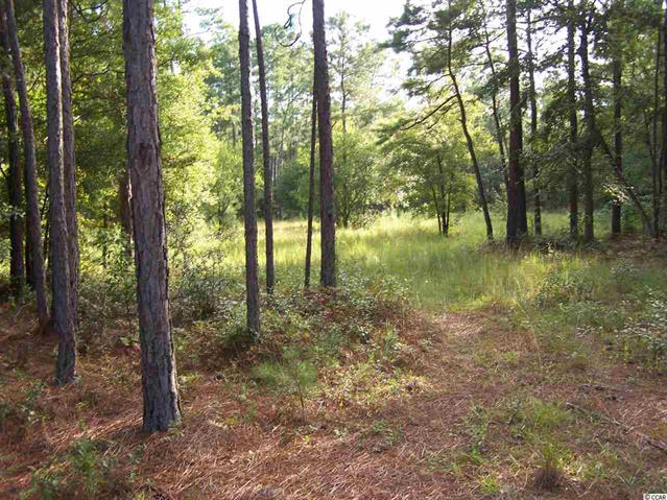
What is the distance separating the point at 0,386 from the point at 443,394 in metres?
4.75

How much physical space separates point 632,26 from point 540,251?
229 inches

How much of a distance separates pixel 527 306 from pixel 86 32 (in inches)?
395

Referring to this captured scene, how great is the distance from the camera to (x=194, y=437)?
13.1 ft

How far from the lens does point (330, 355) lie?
230 inches

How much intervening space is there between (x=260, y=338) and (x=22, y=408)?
2.58 metres

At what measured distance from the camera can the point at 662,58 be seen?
14221 millimetres

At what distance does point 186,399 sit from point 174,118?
31.8ft

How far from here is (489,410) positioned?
177 inches

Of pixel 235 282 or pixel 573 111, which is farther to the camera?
pixel 573 111

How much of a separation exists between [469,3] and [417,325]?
11.4 m

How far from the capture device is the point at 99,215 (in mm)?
13641

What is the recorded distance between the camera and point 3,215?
25.9 ft

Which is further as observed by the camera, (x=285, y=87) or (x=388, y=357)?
(x=285, y=87)

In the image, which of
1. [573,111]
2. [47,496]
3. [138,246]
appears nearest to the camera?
[47,496]

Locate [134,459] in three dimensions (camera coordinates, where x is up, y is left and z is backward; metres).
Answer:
(-1.62, 1.54, -3.67)

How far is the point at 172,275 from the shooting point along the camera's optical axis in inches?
353

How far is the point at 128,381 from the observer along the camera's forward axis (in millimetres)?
5275

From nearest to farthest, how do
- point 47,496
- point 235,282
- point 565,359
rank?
point 47,496, point 565,359, point 235,282

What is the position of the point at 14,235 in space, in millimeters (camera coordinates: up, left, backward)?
(271, 5907, -8790)

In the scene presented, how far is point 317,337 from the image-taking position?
6265 mm

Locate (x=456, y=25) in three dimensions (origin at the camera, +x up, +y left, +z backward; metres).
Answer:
(6.92, -3.80, -14.68)

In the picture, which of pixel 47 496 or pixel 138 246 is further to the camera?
pixel 138 246
